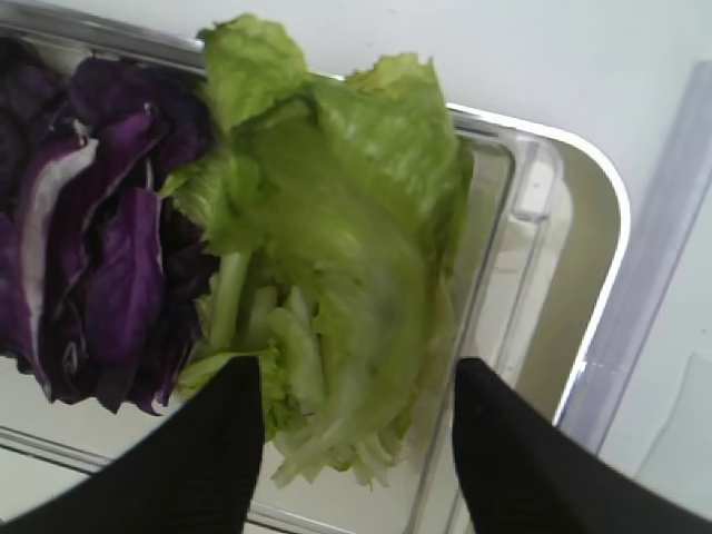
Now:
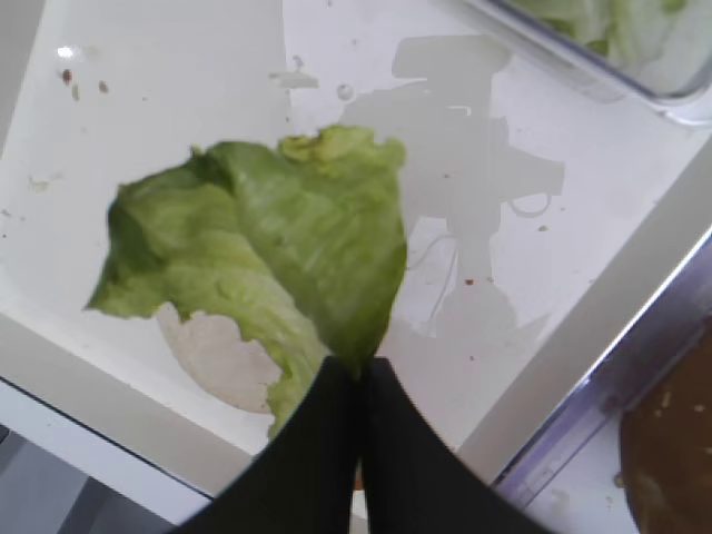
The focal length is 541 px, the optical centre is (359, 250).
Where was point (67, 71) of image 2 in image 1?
out of view
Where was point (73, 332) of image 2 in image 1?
out of view
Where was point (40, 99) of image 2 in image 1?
out of view
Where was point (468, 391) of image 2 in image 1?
out of view
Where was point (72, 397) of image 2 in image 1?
out of view
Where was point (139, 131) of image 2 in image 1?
out of view
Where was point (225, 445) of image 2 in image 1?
out of view
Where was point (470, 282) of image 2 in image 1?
out of view
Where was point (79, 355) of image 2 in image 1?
out of view
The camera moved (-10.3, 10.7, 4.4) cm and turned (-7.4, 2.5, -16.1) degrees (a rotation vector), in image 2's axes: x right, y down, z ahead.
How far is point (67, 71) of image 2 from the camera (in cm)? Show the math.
Match in image 1: out of view, so can't triangulate
Estimated depth ≈ 21.6 cm
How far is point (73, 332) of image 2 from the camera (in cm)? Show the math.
Match in image 1: out of view, so can't triangulate
Estimated depth ≈ 25.4 cm
